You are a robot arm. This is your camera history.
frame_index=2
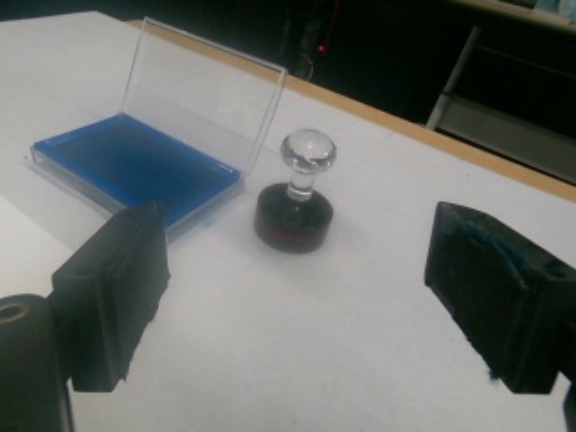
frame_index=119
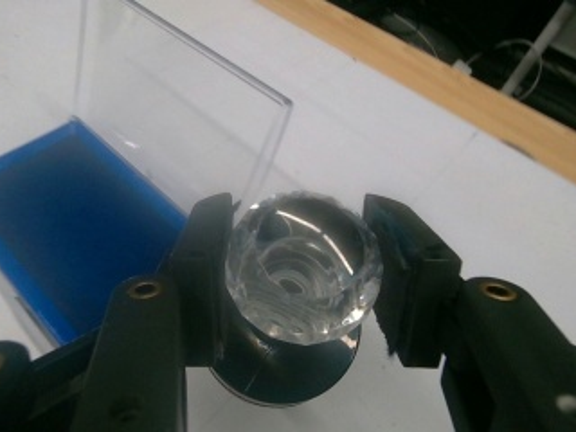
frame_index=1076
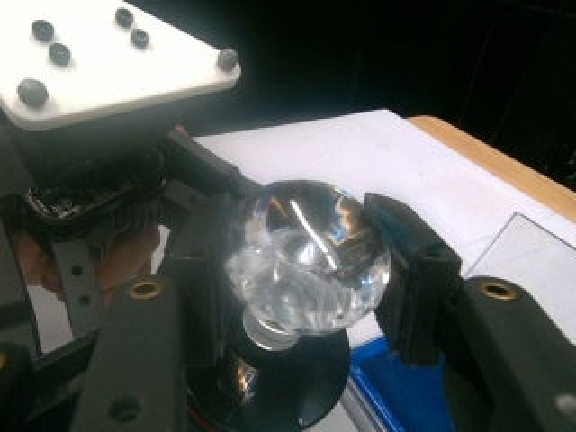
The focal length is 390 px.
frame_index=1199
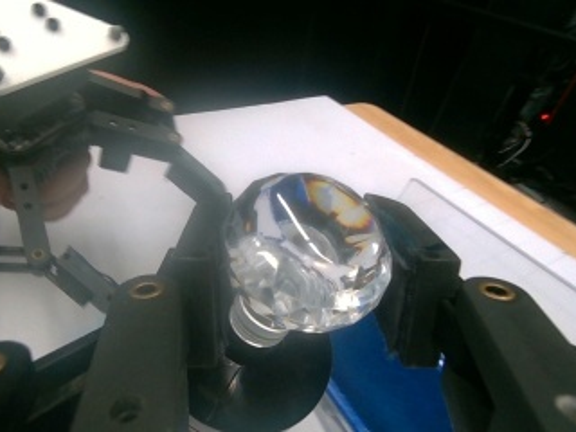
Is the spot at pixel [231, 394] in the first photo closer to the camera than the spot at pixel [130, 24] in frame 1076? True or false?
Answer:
false
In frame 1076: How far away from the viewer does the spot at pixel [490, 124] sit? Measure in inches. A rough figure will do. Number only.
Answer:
56
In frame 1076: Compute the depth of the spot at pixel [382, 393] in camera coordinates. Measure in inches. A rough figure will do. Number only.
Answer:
9
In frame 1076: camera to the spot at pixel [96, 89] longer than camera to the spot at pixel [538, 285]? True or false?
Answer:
false
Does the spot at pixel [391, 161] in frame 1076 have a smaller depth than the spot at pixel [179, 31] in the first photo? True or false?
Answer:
false
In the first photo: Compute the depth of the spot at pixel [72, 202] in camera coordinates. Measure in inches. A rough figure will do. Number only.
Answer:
10
